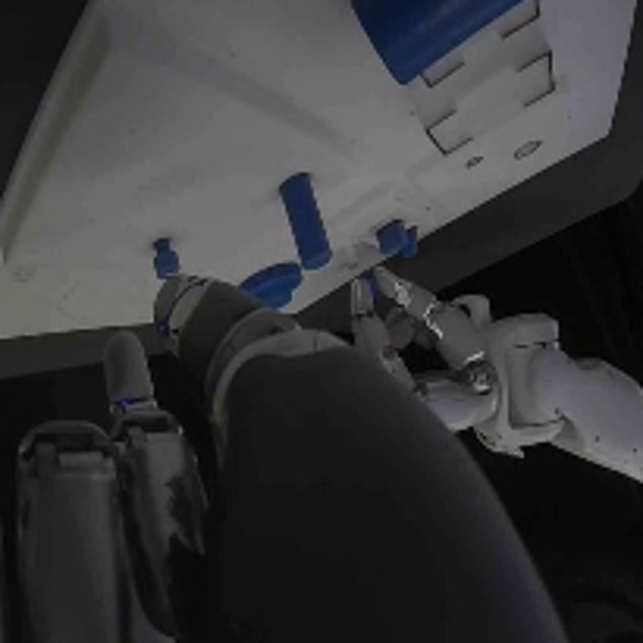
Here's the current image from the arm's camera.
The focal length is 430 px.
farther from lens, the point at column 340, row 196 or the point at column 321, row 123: The point at column 340, row 196
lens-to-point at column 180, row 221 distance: 19.1 cm
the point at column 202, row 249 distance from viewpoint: 23.1 cm
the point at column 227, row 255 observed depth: 25.7 cm
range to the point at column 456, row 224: 44.9 cm
